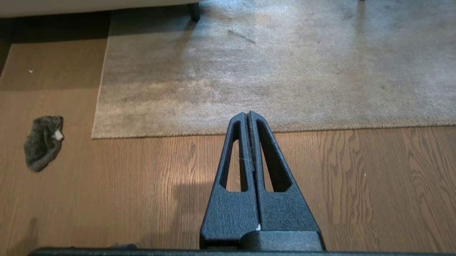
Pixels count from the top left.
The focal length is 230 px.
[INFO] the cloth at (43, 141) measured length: 0.190 m
